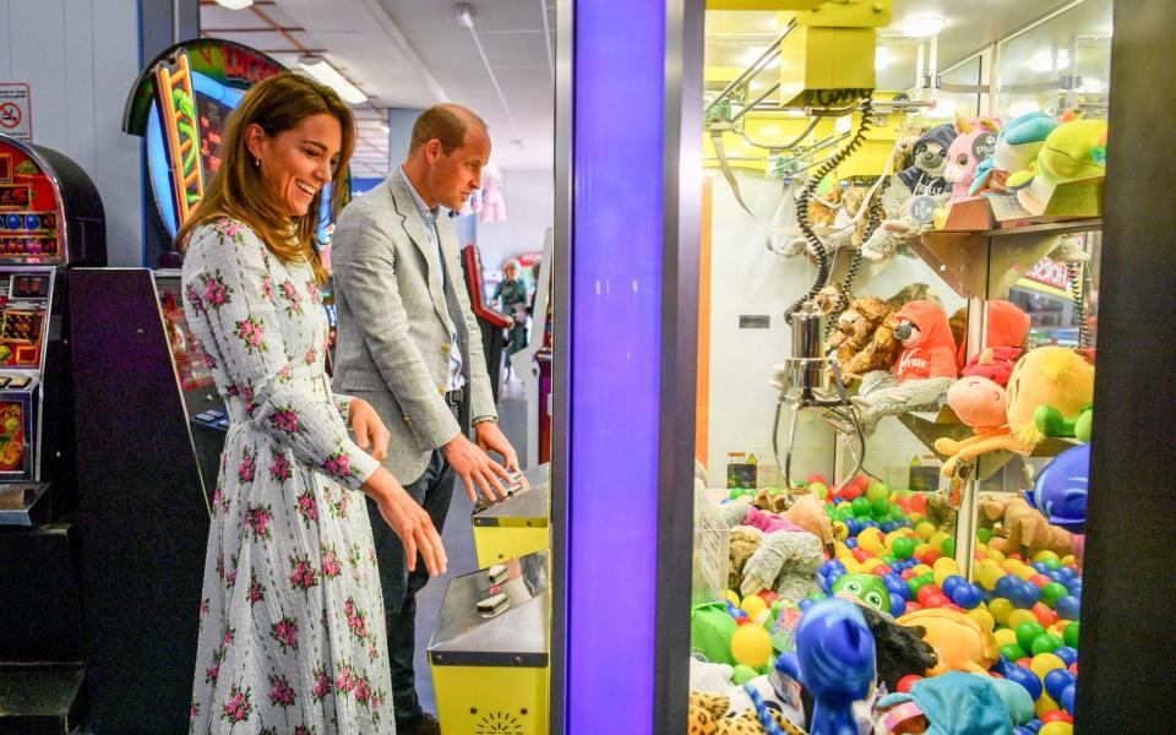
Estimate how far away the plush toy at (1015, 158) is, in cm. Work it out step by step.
Edges: (1036, 111), (981, 194)
Actual size ≈ 21.6 cm
Size in the image = √((1036 − 981)² + (194 − 111)²) = 100 px
Focal length ≈ 800 px
Depth = focal length × actual size / size in the image = 800 × 21.6 / 100 = 172.8 cm
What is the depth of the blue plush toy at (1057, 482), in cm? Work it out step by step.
Edges: (1075, 445), (1075, 533)
Actual size ≈ 14.4 cm
Size in the image = 533 − 445 = 88 px
Depth = focal length × actual size / size in the image = 800 × 14.4 / 88 = 130.9 cm
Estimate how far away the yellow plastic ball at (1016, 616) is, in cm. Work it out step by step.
Edges: (990, 604), (1036, 622)
Actual size ≈ 13.5 cm
Size in the image = √((1036 − 990)² + (622 − 604)²) = 49 px
Depth = focal length × actual size / size in the image = 800 × 13.5 / 49 = 220.4 cm
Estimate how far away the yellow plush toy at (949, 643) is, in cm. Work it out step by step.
Edges: (898, 618), (989, 618)
Actual size ≈ 21.4 cm
Size in the image = 989 − 898 = 91 px
Depth = focal length × actual size / size in the image = 800 × 21.4 / 91 = 188.1 cm
